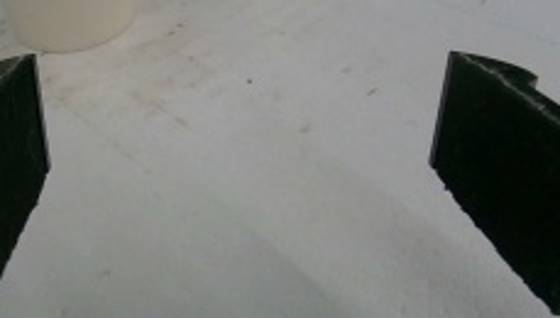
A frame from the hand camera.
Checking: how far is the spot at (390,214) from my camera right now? 160 millimeters
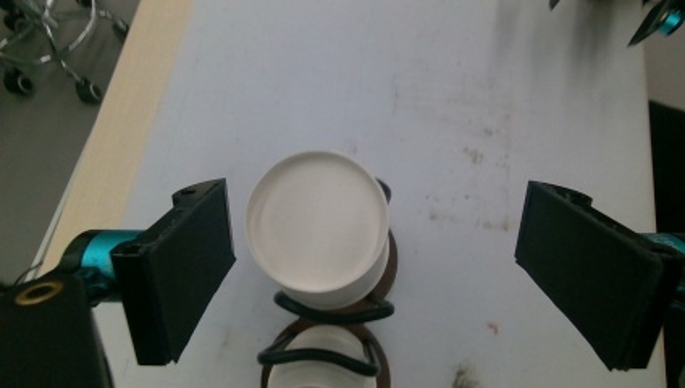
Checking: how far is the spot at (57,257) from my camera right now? 341 millimeters
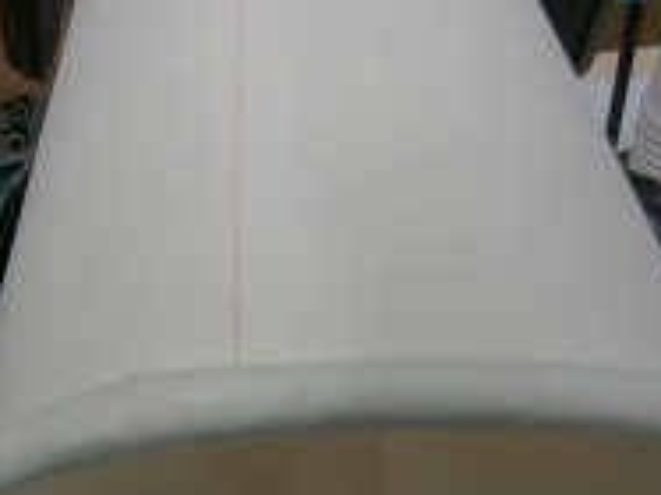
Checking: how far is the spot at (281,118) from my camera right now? 70 millimeters
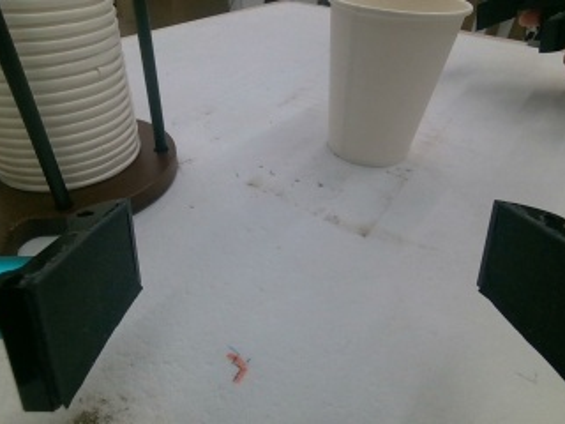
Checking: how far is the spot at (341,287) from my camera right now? 164 millimeters
